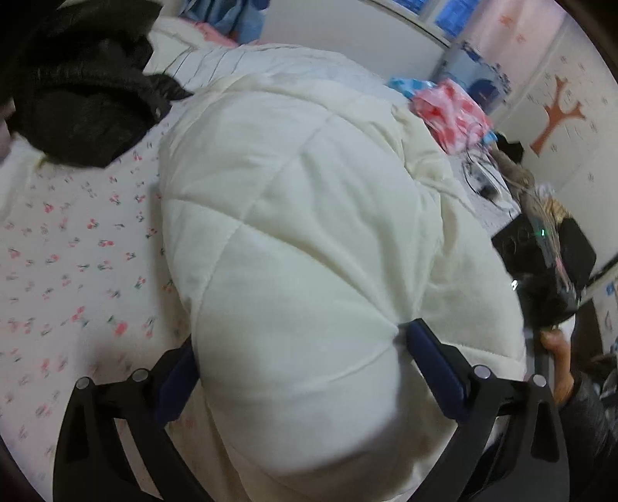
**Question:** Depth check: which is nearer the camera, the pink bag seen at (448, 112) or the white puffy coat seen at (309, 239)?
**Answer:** The white puffy coat

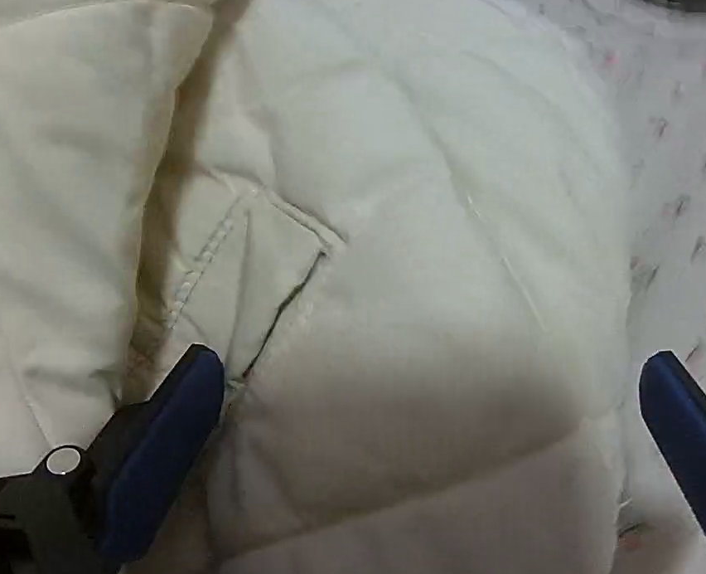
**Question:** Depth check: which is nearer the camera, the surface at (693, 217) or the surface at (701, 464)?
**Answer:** The surface at (701, 464)

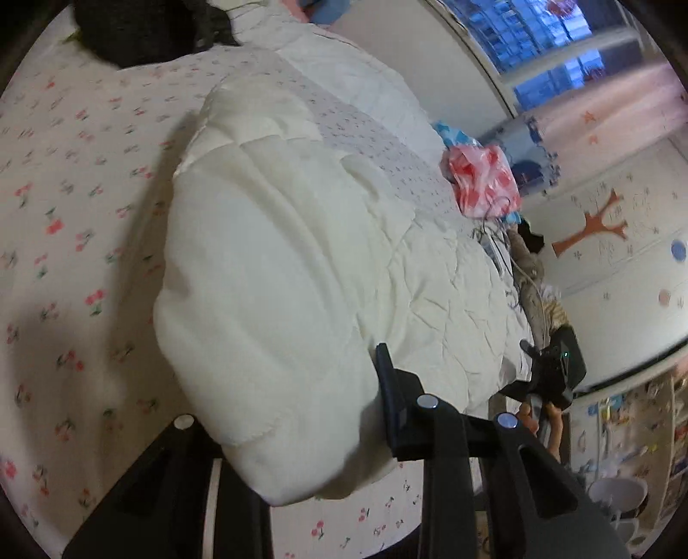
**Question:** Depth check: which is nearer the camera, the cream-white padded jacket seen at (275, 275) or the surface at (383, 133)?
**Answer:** The cream-white padded jacket seen at (275, 275)

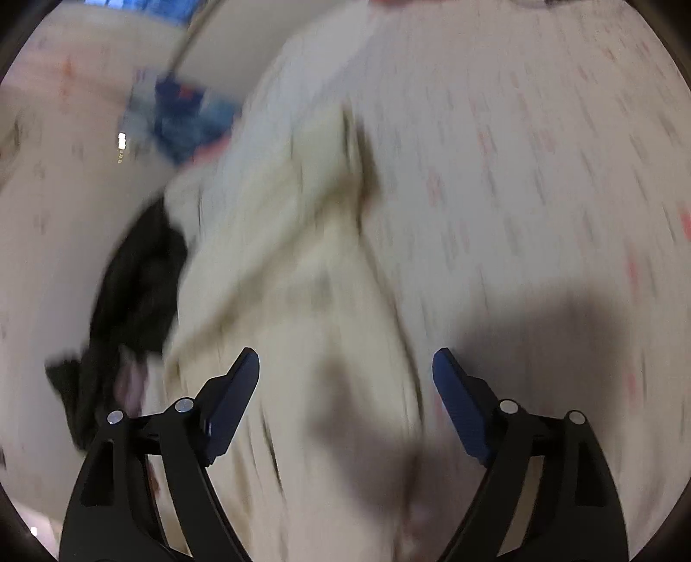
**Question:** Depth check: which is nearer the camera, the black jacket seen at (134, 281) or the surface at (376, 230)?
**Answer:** The surface at (376, 230)

